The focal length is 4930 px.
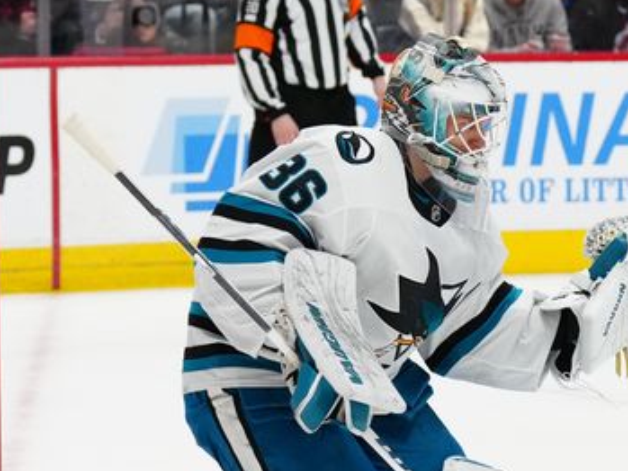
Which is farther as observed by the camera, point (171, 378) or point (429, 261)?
point (171, 378)

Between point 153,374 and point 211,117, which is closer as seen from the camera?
point 153,374

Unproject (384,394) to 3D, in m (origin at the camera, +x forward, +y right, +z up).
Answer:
(6.47, 0.09, -0.21)

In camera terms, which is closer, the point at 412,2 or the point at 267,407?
the point at 267,407

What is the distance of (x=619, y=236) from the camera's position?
732cm

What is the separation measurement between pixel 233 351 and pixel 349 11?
7.52 metres

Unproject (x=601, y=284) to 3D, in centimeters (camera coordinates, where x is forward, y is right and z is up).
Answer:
(730, 43, -7)

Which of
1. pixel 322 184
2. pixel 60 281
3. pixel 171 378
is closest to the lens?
pixel 322 184

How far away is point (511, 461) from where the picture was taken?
10.3m

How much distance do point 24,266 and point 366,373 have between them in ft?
33.0

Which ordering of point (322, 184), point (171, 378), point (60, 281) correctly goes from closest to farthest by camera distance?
point (322, 184) → point (171, 378) → point (60, 281)

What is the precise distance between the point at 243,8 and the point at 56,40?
2.80 m

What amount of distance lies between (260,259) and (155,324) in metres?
8.30

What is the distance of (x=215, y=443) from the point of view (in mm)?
7083

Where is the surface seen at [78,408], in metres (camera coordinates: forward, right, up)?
(11.71, -0.56, -0.41)

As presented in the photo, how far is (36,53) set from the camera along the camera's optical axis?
16922 millimetres

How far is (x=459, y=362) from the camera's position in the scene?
24.0 ft

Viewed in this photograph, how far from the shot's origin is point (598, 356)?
24.0ft

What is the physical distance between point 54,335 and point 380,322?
759cm

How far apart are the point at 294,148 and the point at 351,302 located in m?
0.31

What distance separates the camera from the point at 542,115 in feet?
57.3

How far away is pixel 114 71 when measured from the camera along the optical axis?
16.6 metres

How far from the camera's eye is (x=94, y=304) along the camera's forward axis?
15961 mm
